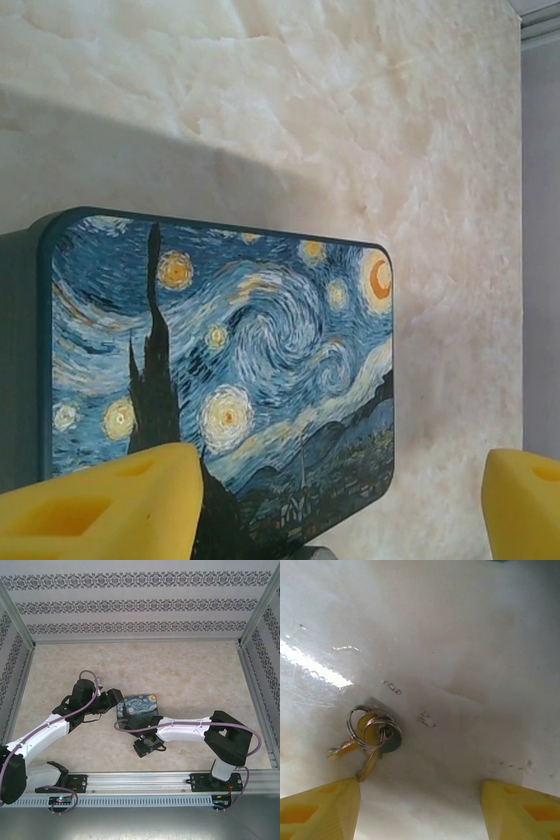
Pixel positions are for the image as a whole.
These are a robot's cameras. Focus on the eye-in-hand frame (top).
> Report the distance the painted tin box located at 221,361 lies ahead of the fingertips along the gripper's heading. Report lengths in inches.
approximately 3.0 in
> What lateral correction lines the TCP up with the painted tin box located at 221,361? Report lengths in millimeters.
left by 43 mm
